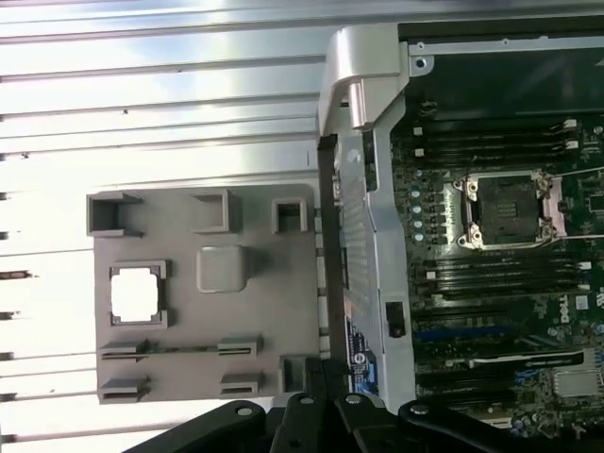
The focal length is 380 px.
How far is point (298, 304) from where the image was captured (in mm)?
368

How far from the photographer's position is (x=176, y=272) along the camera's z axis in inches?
14.38

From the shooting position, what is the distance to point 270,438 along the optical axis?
4.06 inches

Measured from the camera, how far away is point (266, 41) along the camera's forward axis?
0.38 metres

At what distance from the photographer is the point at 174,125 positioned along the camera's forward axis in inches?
14.92

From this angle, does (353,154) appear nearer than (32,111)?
Yes

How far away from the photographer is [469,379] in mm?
354

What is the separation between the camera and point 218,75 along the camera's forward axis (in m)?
0.38

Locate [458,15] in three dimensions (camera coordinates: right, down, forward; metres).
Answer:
(0.166, -0.228, 0.389)

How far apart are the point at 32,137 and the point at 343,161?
319mm

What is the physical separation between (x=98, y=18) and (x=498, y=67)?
382mm

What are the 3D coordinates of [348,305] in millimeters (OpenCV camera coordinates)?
(42, 64, 326)

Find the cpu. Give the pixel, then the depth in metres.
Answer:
(135, 292), 0.349 metres

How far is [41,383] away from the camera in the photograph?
14.39 inches

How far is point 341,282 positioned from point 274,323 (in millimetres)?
77

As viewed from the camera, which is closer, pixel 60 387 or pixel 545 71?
pixel 545 71

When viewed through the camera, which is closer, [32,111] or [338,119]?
[338,119]

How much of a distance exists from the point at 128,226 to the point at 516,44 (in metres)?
0.35
